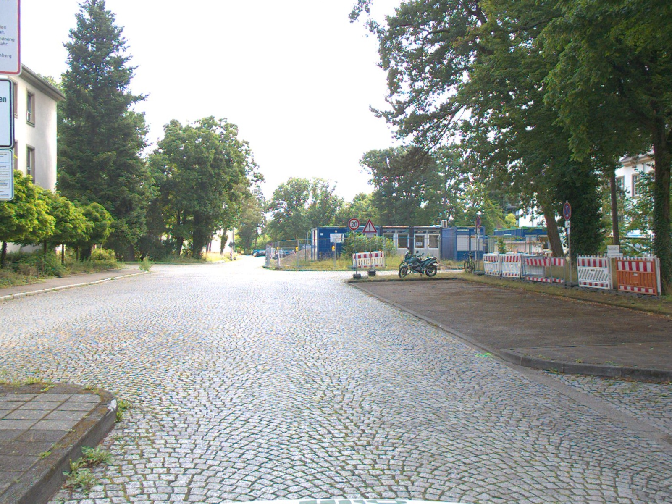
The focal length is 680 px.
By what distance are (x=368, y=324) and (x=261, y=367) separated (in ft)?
19.9

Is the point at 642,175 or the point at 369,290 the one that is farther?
the point at 369,290

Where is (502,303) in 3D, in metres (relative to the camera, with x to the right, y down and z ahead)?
(4.78, 1.40, 19.63)

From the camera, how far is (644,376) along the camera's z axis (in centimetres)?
886

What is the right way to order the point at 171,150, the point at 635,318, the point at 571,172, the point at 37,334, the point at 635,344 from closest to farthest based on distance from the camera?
the point at 635,344 → the point at 37,334 → the point at 635,318 → the point at 571,172 → the point at 171,150

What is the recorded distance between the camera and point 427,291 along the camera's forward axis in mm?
25616

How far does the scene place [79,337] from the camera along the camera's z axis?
11343mm

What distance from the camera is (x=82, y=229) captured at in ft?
121

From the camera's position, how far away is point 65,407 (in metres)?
5.62

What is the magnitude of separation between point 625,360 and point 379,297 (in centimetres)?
1491

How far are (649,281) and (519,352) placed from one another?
10672 mm

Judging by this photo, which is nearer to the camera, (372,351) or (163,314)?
(372,351)

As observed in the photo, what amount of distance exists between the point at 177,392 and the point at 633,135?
18841 mm

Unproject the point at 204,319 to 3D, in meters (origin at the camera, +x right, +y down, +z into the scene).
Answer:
(-2.85, 1.39, 14.61)

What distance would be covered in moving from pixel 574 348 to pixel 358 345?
346cm

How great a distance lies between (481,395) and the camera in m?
7.68

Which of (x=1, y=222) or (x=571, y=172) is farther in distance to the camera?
(x=571, y=172)

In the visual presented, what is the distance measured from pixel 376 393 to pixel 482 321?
809 centimetres

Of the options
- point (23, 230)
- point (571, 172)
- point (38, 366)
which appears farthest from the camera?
point (571, 172)

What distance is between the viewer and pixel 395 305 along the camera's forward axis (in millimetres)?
20309

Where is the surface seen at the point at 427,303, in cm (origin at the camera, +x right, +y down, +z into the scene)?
(270, 147, 2017)

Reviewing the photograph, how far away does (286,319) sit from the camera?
15370 millimetres

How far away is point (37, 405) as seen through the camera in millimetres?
5594
